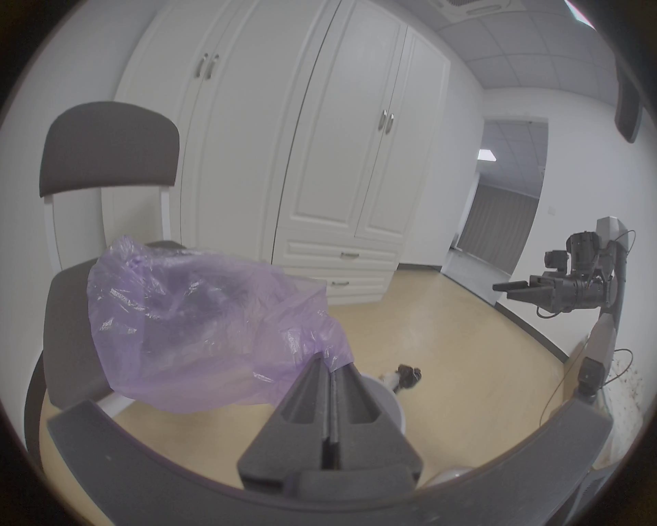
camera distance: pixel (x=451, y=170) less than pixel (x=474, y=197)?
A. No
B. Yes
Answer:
B
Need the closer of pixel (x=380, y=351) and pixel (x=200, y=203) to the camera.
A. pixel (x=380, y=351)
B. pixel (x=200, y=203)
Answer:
B
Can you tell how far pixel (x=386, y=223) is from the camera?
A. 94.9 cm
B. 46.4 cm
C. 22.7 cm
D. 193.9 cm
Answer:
A
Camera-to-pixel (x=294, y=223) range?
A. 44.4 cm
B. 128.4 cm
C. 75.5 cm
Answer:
C
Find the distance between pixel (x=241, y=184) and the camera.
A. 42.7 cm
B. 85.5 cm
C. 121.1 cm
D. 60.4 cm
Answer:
D
